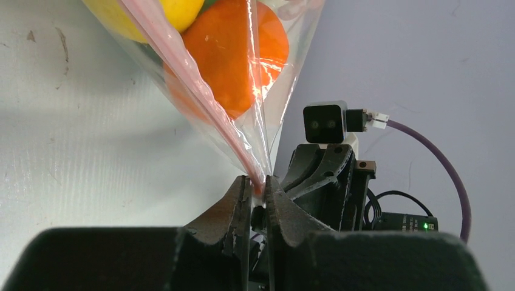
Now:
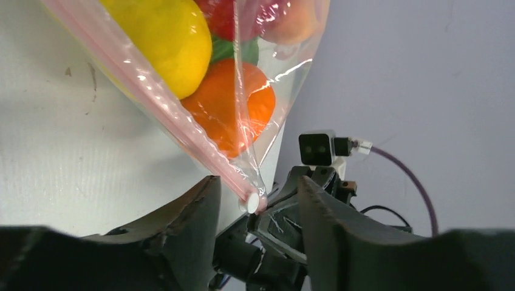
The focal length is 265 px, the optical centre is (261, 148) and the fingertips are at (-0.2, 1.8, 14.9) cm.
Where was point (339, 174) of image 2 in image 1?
[355, 154]
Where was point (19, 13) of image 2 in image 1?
out of view
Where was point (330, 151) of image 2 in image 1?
[341, 125]
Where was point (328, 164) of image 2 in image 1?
[339, 142]
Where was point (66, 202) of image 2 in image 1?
[35, 190]
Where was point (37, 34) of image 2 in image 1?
out of view
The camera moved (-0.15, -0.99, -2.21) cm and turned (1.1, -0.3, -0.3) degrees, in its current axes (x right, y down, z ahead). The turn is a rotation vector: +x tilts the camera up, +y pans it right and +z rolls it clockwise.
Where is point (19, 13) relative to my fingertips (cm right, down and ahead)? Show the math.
Same point in image 1: out of view, so can't triangulate
Depth ~ 13.6 cm
Right of the camera ~ -12.6 cm
Down from the camera ~ -7.0 cm
Offset = (right, down, depth) - fingertips = (-12.6, -7.0, 13.6) - (-0.2, 1.8, 14.9) = (-12.4, -8.8, -1.3) cm
Between the fingers? no
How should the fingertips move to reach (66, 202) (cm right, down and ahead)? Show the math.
Same point in image 1: (35, 190)
Lens distortion: small
Corrected for the turn = (35, 190) rotated by (-1.1, 0.3, 0.3) degrees = (36, 194)
Parallax in x = 36 - 66 = -30 px
Pixels from centre = 36 - 261 = -225 px
Depth = (focal length * move right - pixels from centre * move ahead) / parallax = (265 * (-0.15) - (-225) * (-2.21)) / (-30) = (-39.75 - 497.25) / (-30) = -537 / (-30) = 17.9 cm
Right of the camera ~ -13.4 cm
Down from the camera ~ 3.7 cm
Offset = (right, down, depth) - fingertips = (-13.4, 3.7, 17.9) - (-0.2, 1.8, 14.9) = (-13.2, 1.9, 3.0) cm
Between the fingers? no
